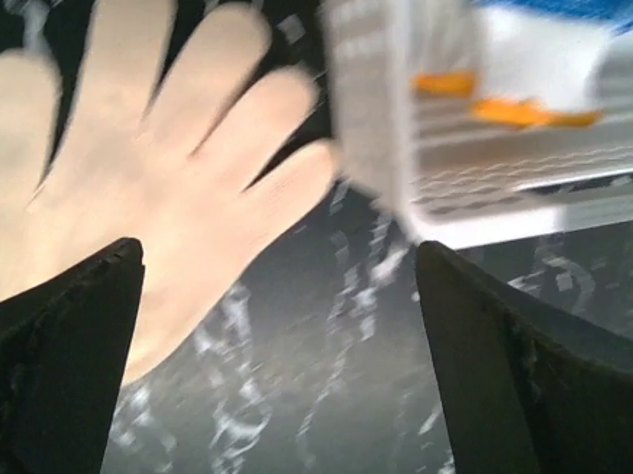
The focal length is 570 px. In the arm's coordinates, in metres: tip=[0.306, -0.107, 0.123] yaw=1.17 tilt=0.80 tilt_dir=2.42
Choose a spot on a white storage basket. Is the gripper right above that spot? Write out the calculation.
White storage basket: at (468, 183)
Going straight down, the gripper lands at: (206, 192)
Offset right in the image ≈ 0.109 m
Offset up in the image ≈ 0.005 m
Image right, in the arm's axes = (cos(yaw), sin(yaw)) = (cos(1.17), sin(1.17)) = (0.390, 0.921)
Image up, in the arm's axes = (-sin(yaw), cos(yaw)) = (-0.921, 0.390)
Move = offset right * image right + offset up * image up = 0.109 * (0.390, 0.921) + 0.005 * (-0.921, 0.390) = (0.038, 0.102) m
New position = tip + move = (0.306, -0.107) + (0.038, 0.102) = (0.344, -0.005) m
Length of the move = sqrt(0.038^2 + 0.102^2) = 0.109 m
Lined up (within 0.02 m)? 0.109 >= 0.02, so no
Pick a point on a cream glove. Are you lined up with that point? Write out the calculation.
Cream glove: at (152, 168)
Going straight down, the gripper lands at: (206, 192)
Offset right in the image ≈ -0.023 m
Offset up in the image ≈ 0.012 m
Image right, in the arm's axes = (cos(yaw), sin(yaw)) = (cos(1.17), sin(1.17)) = (0.390, 0.921)
Image up, in the arm's axes = (-sin(yaw), cos(yaw)) = (-0.921, 0.390)
Move = offset right * image right + offset up * image up = -0.023 * (0.390, 0.921) + 0.012 * (-0.921, 0.390) = (-0.020, -0.017) m
New position = tip + move = (0.306, -0.107) + (-0.020, -0.017) = (0.286, -0.124) m
Length of the move = sqrt((-0.020)^2 + (-0.017)^2) = 0.026 m
Lined up (within 0.02 m)? 0.026 >= 0.02, so no
